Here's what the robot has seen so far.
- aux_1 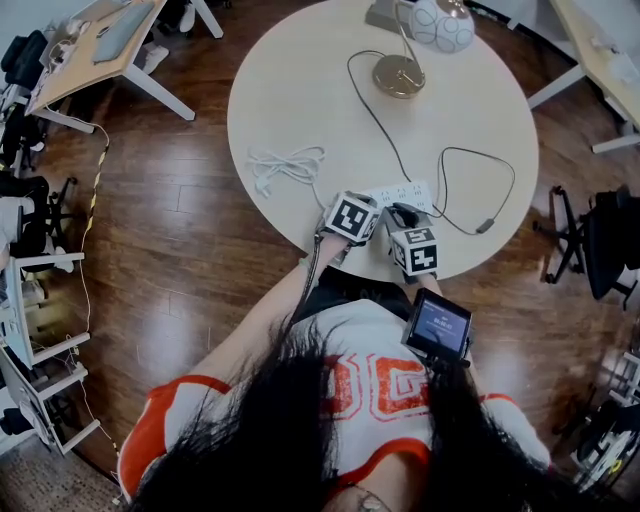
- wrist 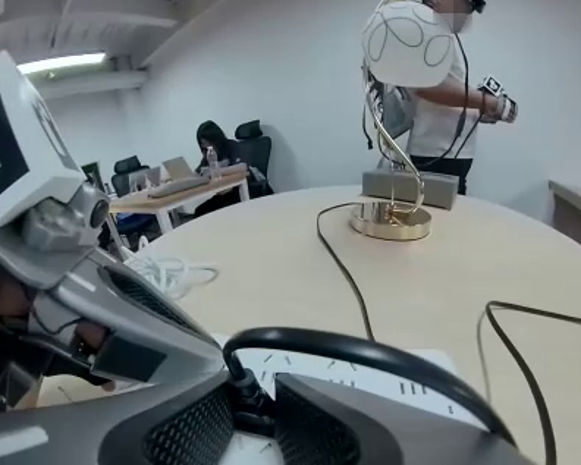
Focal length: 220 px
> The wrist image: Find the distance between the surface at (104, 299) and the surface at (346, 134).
181.7 centimeters or so.
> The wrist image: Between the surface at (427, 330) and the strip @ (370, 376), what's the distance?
Around 9.5 centimeters.
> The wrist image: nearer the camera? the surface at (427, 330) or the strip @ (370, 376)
Should be the strip @ (370, 376).
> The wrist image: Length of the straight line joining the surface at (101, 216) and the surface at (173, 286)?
Just about 17.0 centimeters.
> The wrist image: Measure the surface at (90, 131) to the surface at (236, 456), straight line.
Just about 395.2 centimeters.
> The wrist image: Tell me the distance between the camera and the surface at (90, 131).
Roughly 235.7 centimeters.
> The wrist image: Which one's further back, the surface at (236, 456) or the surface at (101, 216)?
The surface at (101, 216) is further away.
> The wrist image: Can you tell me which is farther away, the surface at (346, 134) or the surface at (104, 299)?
I'd go with the surface at (346, 134).
